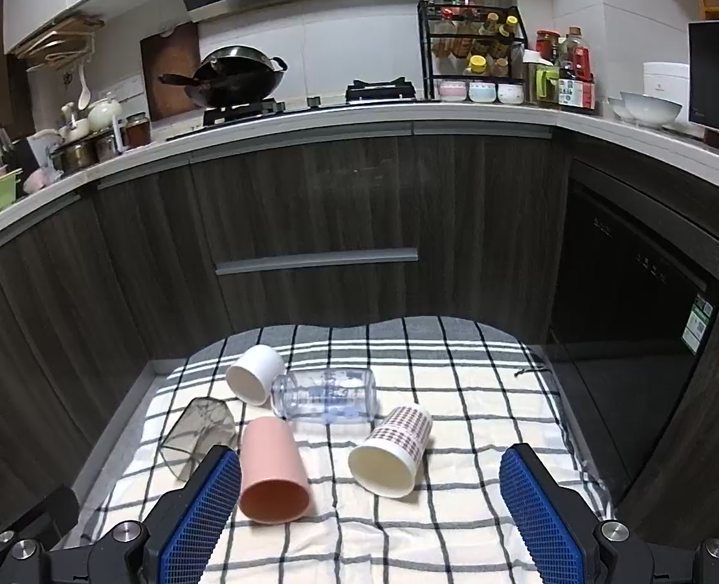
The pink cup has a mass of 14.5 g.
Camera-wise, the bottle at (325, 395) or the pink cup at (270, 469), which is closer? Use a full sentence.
Checking the bottle at (325, 395) against the pink cup at (270, 469), the one with less depth is the pink cup.
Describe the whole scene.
This is a kitchen with dark wood-look cabinets and a pale counter holding a wok, bottles, bowls and other cooking items. In front of the cabinets, several cups and clear containers lie on their sides on a checked cloth. Two blue-padded gripper fingers reach in from the bottom of the view.
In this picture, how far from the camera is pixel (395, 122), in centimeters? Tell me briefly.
The picture puts pixel (395, 122) at a depth of 92 cm.
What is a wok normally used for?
It is normally used for frying and stir-frying food.
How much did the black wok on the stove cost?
Can't tell from the photo.
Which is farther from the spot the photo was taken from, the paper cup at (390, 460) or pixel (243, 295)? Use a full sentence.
Between pixel (243, 295) and the paper cup at (390, 460), the one that lies farther from the camera is pixel (243, 295).
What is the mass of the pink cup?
The pink cup has a mass of 14.5 g.
